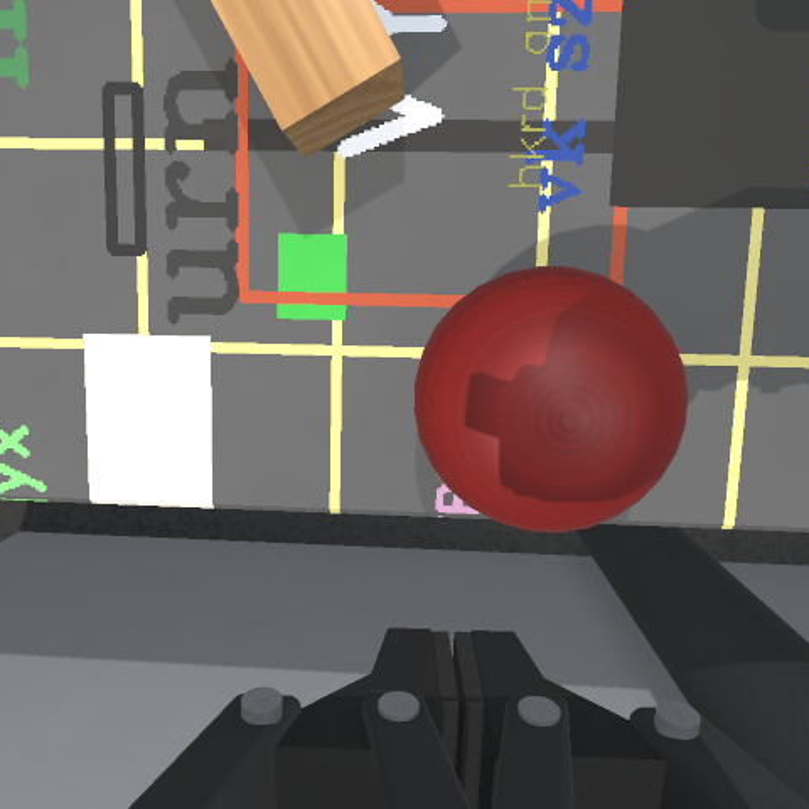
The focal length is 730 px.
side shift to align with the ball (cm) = right 2.5
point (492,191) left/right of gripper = right
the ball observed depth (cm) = 15.3
